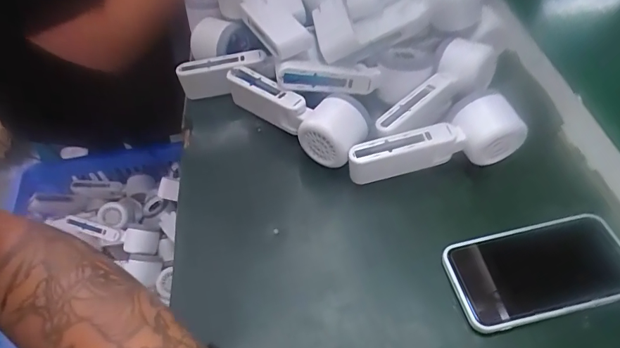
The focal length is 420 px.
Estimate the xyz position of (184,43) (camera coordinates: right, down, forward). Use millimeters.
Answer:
(-146, -153, 486)

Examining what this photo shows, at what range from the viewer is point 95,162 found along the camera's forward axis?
83.5cm

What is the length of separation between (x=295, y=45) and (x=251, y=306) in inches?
9.75

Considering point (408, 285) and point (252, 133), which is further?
point (252, 133)

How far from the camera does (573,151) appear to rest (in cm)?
41.3

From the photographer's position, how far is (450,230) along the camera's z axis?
36.3 centimetres

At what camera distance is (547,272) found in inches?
13.05

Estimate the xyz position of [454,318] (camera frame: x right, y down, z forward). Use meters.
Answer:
(0.114, 0.114, 0.326)

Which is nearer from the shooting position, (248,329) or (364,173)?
(248,329)

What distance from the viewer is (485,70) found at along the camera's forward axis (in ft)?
1.458

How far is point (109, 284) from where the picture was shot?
0.910 feet

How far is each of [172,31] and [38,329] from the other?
31.9 centimetres

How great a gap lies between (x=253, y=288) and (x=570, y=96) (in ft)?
1.329

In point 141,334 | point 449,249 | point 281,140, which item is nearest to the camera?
point 141,334

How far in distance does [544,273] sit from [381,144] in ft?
0.560

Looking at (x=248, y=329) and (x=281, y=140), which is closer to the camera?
(x=248, y=329)

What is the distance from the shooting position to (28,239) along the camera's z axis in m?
0.290

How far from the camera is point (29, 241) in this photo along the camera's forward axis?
28.8cm

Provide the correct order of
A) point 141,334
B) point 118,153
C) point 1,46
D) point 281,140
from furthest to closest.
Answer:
point 118,153, point 1,46, point 281,140, point 141,334

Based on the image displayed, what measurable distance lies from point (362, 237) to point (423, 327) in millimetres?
92

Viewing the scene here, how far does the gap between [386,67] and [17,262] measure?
0.360m

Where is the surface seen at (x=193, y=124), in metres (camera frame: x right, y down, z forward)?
(-0.129, -0.055, 0.460)

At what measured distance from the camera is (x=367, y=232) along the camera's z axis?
1.254 ft
